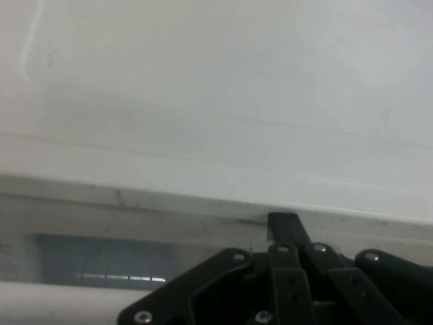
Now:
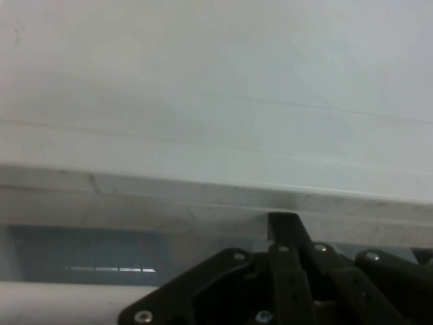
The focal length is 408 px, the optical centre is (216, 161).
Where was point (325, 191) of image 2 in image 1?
[325, 209]
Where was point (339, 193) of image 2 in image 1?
[338, 211]
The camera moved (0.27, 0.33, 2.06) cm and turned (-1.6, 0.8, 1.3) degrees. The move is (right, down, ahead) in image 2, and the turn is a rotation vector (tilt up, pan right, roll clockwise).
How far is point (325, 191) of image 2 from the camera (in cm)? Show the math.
Match in image 1: (325, 209)
Lens distortion: small
Without the rotation = (325, 209) rotated by (1.6, -0.8, -1.3) degrees = (320, 195)
Shift in x = 320 - 325 = -5 px, too small to triangulate
Depth ~ 18.4 cm
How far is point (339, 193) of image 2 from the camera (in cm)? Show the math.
Match in image 1: (338, 211)
Lens distortion: small
Without the rotation = (338, 211) rotated by (1.6, -0.8, -1.3) degrees = (332, 197)
Shift in x = 332 - 339 = -7 px, too small to triangulate
Depth ~ 18.5 cm
